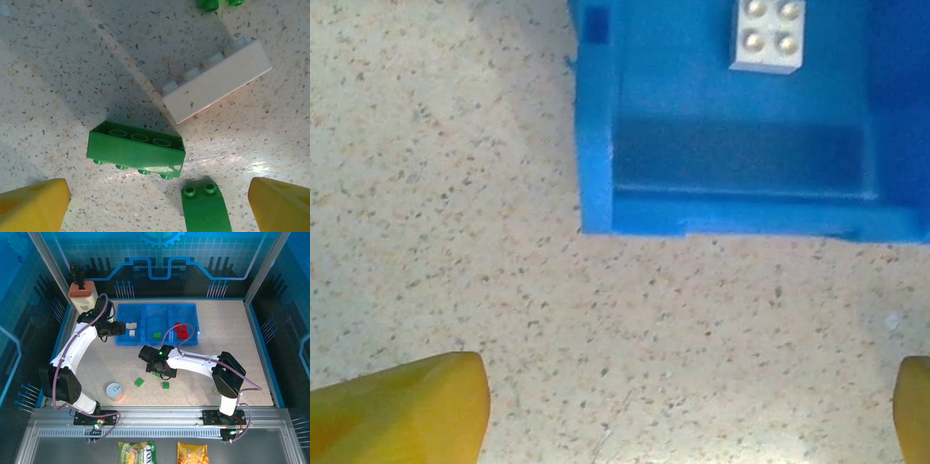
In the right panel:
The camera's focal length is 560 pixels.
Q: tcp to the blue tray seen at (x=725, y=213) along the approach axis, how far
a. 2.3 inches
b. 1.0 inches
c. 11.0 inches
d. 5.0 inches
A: d. 5.0 inches
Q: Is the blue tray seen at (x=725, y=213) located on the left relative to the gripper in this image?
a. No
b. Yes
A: a. No
